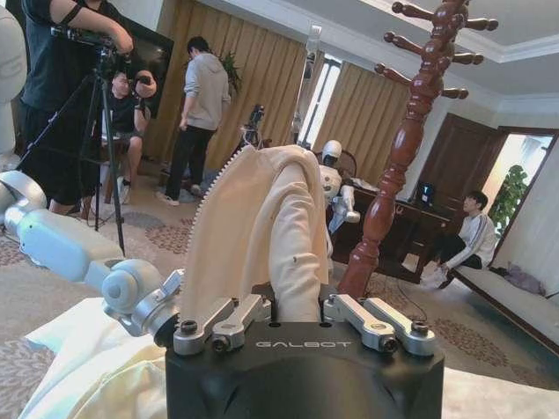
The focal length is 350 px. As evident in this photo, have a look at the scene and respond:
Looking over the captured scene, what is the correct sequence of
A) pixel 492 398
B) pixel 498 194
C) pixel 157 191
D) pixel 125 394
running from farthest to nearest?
pixel 498 194 > pixel 157 191 > pixel 492 398 > pixel 125 394

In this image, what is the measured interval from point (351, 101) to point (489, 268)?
2.893 meters

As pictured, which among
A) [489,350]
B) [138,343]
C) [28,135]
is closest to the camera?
[138,343]

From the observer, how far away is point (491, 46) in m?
3.591

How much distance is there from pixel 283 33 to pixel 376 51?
4.000 feet

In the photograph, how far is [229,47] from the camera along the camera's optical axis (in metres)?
4.660

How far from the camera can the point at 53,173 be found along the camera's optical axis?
1.736 meters

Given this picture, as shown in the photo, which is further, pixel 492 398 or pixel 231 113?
pixel 231 113

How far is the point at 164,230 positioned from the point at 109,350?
7.221 feet

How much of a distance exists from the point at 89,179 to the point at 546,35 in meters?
3.887

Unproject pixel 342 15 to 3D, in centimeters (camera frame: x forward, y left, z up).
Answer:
(375.8, -68.0, 211.7)

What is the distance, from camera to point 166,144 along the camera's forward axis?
4821 millimetres

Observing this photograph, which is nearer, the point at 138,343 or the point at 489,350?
the point at 138,343

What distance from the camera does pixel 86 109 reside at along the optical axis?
5.529 feet

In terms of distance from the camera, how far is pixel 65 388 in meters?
0.566

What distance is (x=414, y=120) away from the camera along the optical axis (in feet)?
3.237

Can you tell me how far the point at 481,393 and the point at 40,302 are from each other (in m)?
1.756

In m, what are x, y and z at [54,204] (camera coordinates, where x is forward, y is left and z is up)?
(1.840, 1.223, 0.026)

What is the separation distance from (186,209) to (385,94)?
137.53 inches

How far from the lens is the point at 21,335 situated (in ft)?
4.387

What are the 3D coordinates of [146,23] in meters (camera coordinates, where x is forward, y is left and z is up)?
(3.839, 1.493, 2.093)

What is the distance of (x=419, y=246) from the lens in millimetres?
4010
